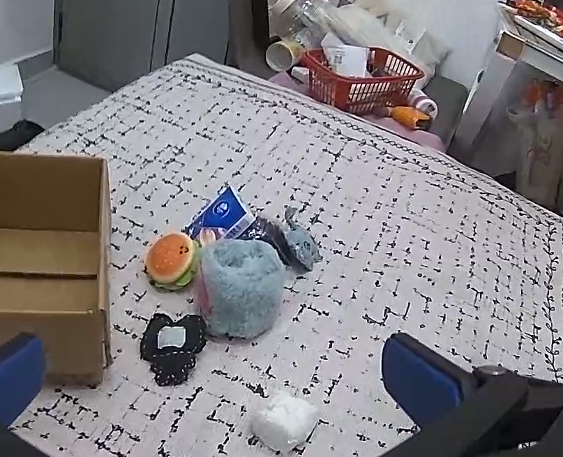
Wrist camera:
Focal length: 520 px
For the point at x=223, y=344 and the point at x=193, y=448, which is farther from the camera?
The point at x=223, y=344.
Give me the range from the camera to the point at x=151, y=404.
It's about 0.390 m away.
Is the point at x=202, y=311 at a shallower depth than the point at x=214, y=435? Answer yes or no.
No.
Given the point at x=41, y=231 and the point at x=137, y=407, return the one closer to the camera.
The closer one is the point at x=137, y=407.
